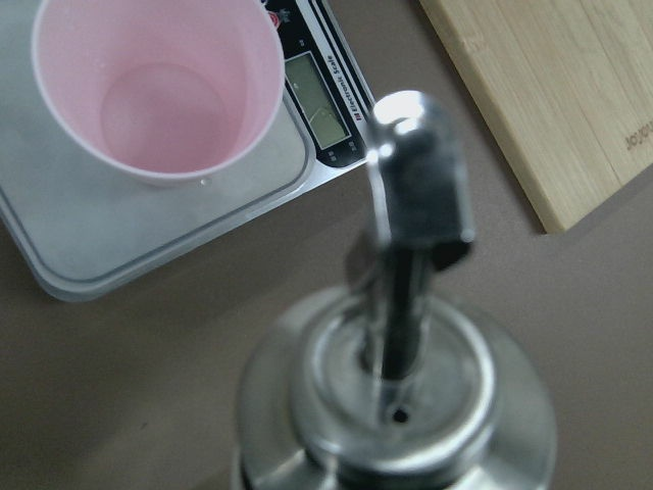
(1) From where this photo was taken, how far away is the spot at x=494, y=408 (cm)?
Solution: 13.4 cm from the camera.
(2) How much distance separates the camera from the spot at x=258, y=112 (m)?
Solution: 0.178 m or so.
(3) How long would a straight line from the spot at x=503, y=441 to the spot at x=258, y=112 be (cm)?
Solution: Estimated: 14.1 cm.
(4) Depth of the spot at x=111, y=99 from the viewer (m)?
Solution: Roughly 0.217 m from the viewpoint.
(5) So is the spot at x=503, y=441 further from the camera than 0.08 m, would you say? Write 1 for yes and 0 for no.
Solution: 1
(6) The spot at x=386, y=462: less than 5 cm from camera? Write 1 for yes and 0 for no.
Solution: 0
